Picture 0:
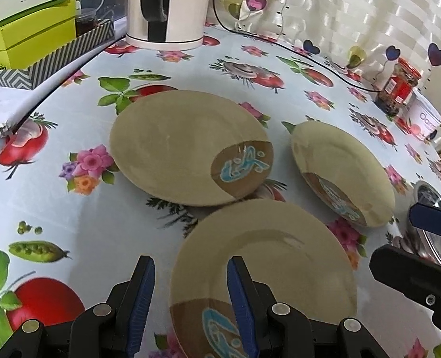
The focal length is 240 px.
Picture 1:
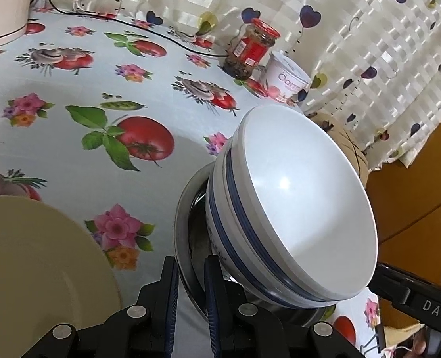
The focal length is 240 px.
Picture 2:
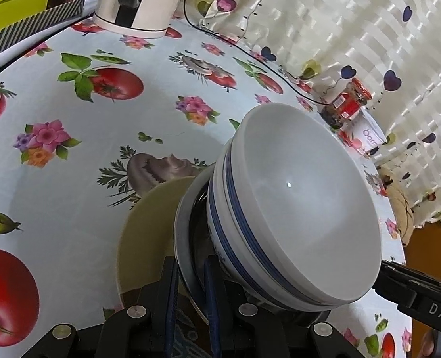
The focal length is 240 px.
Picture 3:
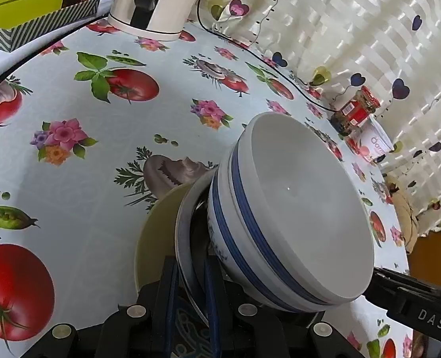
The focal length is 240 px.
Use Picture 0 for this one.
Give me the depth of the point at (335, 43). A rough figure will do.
495mm.

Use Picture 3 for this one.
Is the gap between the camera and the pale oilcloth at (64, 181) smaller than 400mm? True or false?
True.

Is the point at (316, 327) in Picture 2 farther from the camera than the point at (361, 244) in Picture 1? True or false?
False.

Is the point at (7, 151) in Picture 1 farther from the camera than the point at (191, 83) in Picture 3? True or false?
False.

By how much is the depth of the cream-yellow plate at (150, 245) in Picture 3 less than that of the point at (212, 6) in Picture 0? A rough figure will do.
329mm.

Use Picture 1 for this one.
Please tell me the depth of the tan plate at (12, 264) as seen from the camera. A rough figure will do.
105mm.

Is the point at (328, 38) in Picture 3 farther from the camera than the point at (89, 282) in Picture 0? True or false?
True.

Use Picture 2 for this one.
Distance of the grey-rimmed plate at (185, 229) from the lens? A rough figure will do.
121mm.

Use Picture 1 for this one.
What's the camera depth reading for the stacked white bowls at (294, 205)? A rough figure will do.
157mm.

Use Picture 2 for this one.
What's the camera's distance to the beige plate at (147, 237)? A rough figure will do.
138mm.

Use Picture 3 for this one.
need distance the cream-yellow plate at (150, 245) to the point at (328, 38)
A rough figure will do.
639mm.

